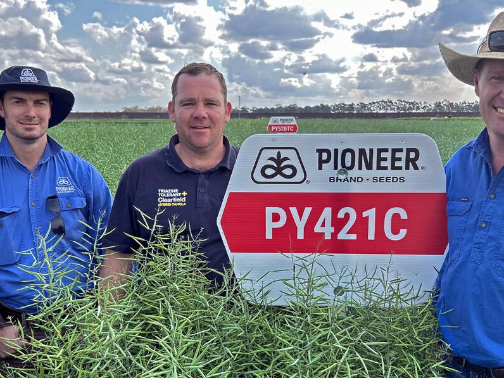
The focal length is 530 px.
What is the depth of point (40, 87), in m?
1.863
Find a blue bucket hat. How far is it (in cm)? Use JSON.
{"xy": [25, 84], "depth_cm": 182.6}
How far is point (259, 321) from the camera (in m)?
0.999
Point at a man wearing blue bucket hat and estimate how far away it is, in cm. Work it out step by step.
Location: (21, 214)
Edges: (3, 369), (37, 68)
Size in pixels = √((37 - 3)² + (369 - 68)²) = 303 px
Physical size ≈ 94.8 cm
Depth = focal length · physical size / size in pixels = 530 · 94.8 / 303 = 165.8 cm
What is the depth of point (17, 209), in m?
1.680
